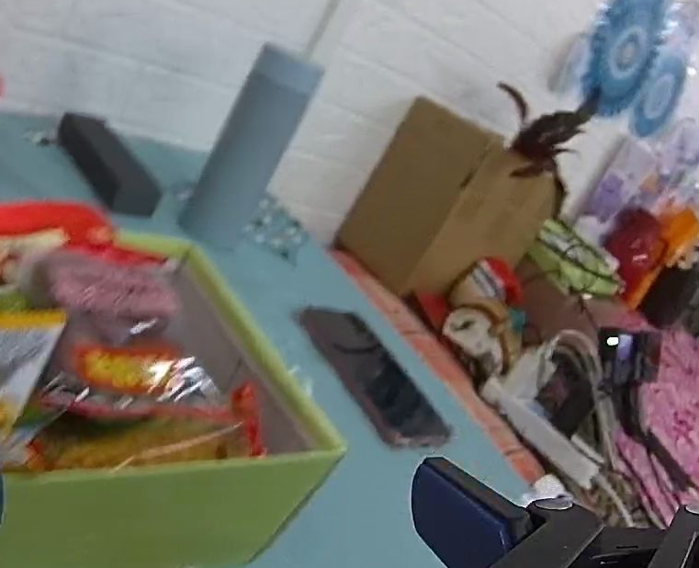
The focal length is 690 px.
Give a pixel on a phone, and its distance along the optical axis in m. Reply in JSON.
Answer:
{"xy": [375, 379], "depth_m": 0.549}

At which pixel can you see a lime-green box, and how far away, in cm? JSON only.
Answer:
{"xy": [108, 526], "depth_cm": 22.8}

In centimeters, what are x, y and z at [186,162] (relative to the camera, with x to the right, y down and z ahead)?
(-18.1, -13.9, 75.2)

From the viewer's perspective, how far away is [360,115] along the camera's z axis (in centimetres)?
92.7

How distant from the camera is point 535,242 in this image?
43.91 inches

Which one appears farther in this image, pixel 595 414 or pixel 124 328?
pixel 595 414

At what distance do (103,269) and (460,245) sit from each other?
0.745 m

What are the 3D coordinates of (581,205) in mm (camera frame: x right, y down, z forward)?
(520, -172, 1451)

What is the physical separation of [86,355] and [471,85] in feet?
2.922

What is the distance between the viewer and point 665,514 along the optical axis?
89.2 centimetres

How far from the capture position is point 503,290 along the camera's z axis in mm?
1010

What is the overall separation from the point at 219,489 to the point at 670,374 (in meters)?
1.615

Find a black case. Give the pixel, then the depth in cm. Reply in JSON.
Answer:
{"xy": [108, 163], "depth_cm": 57.5}

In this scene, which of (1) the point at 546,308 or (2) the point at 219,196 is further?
(1) the point at 546,308

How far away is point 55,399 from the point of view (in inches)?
8.74

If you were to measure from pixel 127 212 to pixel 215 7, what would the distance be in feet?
0.922

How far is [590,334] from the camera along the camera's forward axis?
3.086 ft

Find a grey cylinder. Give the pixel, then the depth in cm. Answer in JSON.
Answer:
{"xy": [255, 140], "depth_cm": 57.3}

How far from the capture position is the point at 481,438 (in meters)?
0.576

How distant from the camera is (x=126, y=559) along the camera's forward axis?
0.253 m

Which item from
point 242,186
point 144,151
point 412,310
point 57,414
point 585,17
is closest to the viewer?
point 57,414
